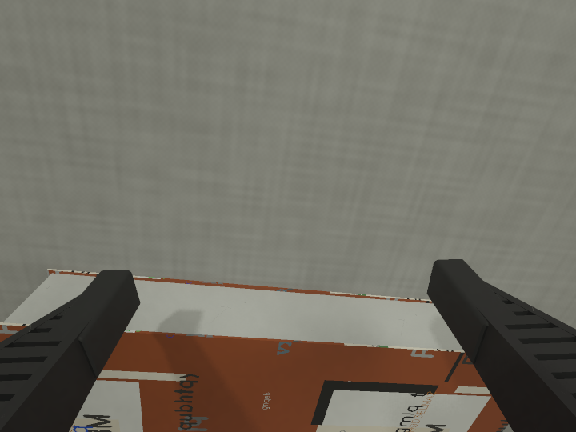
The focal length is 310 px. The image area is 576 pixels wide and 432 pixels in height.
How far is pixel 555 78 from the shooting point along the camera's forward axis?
115mm

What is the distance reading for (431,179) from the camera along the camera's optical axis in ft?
0.428

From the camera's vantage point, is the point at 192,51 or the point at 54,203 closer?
the point at 192,51

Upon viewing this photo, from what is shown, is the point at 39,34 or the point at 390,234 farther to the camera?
the point at 390,234

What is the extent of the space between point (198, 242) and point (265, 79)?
0.239 feet

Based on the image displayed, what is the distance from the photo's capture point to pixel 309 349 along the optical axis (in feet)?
0.410

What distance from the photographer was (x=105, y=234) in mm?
132

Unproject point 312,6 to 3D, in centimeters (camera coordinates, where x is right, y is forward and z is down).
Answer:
(0.8, 10.0, -6.8)

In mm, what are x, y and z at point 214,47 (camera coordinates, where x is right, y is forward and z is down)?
(-24, 104, -56)

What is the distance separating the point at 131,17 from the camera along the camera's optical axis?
99 millimetres

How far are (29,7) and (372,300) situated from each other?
172 millimetres

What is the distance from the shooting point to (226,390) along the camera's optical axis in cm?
13.3

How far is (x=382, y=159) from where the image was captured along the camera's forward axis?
0.410 ft

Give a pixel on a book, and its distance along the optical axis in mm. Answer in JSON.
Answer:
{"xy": [274, 362], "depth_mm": 127}

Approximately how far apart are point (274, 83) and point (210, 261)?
80 millimetres

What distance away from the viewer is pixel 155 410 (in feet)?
0.448

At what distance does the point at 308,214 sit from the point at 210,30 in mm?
76
